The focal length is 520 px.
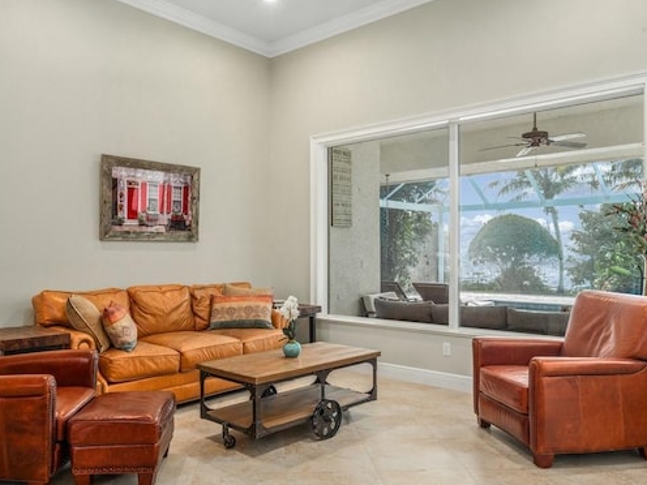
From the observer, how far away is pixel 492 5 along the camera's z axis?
4.60m

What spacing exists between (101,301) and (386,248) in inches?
113

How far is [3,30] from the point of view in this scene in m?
4.03

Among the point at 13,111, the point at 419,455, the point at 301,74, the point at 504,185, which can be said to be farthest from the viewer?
the point at 301,74

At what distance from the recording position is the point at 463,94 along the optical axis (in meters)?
4.76

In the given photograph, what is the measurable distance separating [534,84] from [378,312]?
2568 mm

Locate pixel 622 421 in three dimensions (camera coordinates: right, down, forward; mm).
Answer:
(1721, 1035, 3081)

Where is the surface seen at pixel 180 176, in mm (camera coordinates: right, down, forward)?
(-1450, -667, 5239)

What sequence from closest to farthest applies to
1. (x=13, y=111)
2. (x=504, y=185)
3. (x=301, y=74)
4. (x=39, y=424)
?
1. (x=39, y=424)
2. (x=13, y=111)
3. (x=504, y=185)
4. (x=301, y=74)

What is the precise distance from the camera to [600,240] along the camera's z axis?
429 cm

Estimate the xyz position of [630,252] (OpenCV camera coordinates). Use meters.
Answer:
(2.34, 0.08, 4.10)

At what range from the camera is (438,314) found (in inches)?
197

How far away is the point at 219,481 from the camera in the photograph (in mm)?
2773

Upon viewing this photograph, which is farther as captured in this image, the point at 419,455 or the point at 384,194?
the point at 384,194

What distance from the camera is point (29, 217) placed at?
416 centimetres

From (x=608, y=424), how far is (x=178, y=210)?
4.02 meters

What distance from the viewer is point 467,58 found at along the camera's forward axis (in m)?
4.74

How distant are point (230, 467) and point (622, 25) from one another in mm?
4090

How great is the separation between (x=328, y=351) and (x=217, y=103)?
314 centimetres

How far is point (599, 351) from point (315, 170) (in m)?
3.40

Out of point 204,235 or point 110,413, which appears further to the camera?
point 204,235

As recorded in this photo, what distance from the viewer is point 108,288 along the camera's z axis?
15.1 ft
